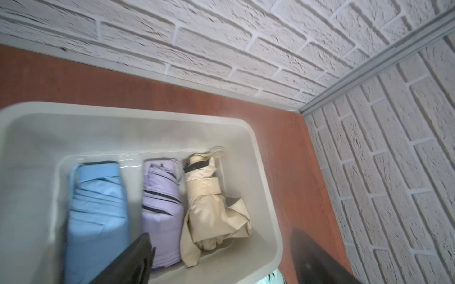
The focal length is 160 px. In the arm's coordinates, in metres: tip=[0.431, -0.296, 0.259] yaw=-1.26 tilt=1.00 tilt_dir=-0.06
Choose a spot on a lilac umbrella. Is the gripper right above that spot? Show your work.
Lilac umbrella: at (160, 209)
Where the gripper would land: (162, 230)
Offset right in the picture ≈ -0.008 m
Offset up in the picture ≈ 0.029 m
Picture right, in the arm's axes = (cos(yaw), sin(yaw)) = (cos(-1.26), sin(-1.26)) = (0.306, -0.952)
Picture up, in the arm's axes = (-sin(yaw), cos(yaw)) = (0.952, 0.306)
Move = offset right × picture right + offset up × picture up = -0.008 × (0.306, -0.952) + 0.029 × (0.952, 0.306) = (0.025, 0.016) m
Target = tip + move = (0.431, -0.296) + (0.025, 0.016) = (0.456, -0.280) m
Length of the move = √(0.025² + 0.016²) = 0.030 m
Lined up (within 0.02 m)? 0.030 ≥ 0.02, so no
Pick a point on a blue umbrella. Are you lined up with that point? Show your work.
Blue umbrella: at (98, 209)
Where the gripper would land: (162, 230)
Offset right in the picture ≈ -0.091 m
Offset up in the picture ≈ 0.026 m
Picture right, in the arm's axes = (cos(yaw), sin(yaw)) = (cos(-1.26), sin(-1.26)) = (0.306, -0.952)
Picture up, in the arm's axes = (-sin(yaw), cos(yaw)) = (0.952, 0.306)
Move = offset right × picture right + offset up × picture up = -0.091 × (0.306, -0.952) + 0.026 × (0.952, 0.306) = (-0.003, 0.095) m
Target = tip + move = (0.431, -0.296) + (-0.003, 0.095) = (0.428, -0.201) m
Length of the move = √((-0.003)² + 0.095²) = 0.095 m
Lined up (within 0.02 m)? 0.095 ≥ 0.02, so no
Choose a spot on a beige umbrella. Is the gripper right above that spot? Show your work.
Beige umbrella: at (209, 209)
Where the gripper would land: (162, 230)
Offset right in the picture ≈ 0.069 m
Offset up in the picture ≈ 0.030 m
Picture right, in the arm's axes = (cos(yaw), sin(yaw)) = (cos(-1.26), sin(-1.26)) = (0.306, -0.952)
Picture up, in the arm's axes = (-sin(yaw), cos(yaw)) = (0.952, 0.306)
Move = offset right × picture right + offset up × picture up = 0.069 × (0.306, -0.952) + 0.030 × (0.952, 0.306) = (0.050, -0.057) m
Target = tip + move = (0.431, -0.296) + (0.050, -0.057) = (0.481, -0.353) m
Length of the move = √(0.050² + (-0.057)²) = 0.076 m
Lined up (within 0.02 m)? 0.076 ≥ 0.02, so no
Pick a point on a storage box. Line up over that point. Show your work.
Storage box: at (268, 196)
Where the gripper would land: (162, 230)
Offset right in the picture ≈ 0.131 m
Offset up in the picture ≈ 0.043 m
Picture right, in the arm's axes = (cos(yaw), sin(yaw)) = (cos(-1.26), sin(-1.26)) = (0.306, -0.952)
Picture up, in the arm's axes = (-sin(yaw), cos(yaw)) = (0.952, 0.306)
Move = offset right × picture right + offset up × picture up = 0.131 × (0.306, -0.952) + 0.043 × (0.952, 0.306) = (0.081, -0.112) m
Target = tip + move = (0.431, -0.296) + (0.081, -0.112) = (0.512, -0.408) m
Length of the move = √(0.081² + (-0.112)²) = 0.138 m
Lined up to begin with (within 0.02 m)? 0.138 ≥ 0.02, so no
